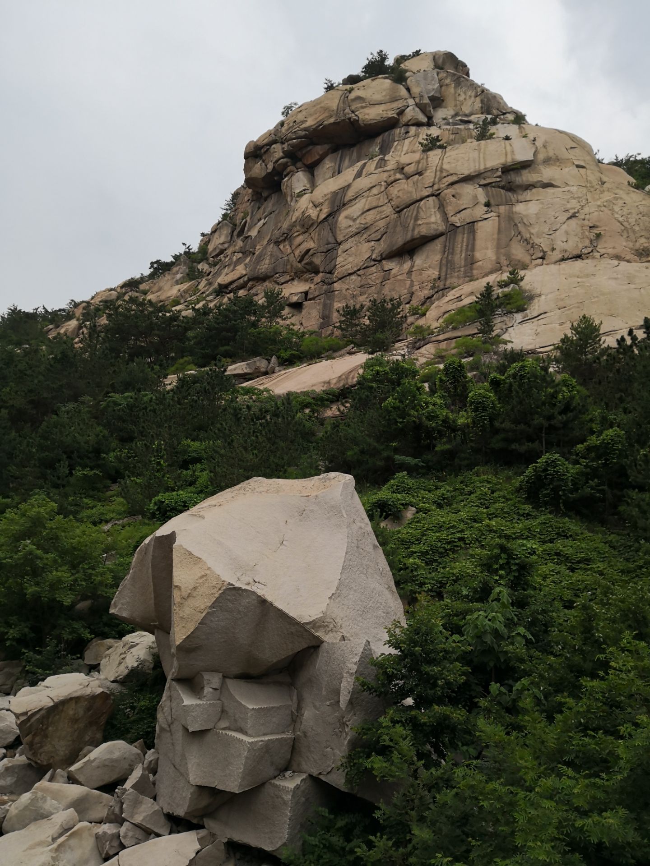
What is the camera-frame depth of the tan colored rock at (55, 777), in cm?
746.5
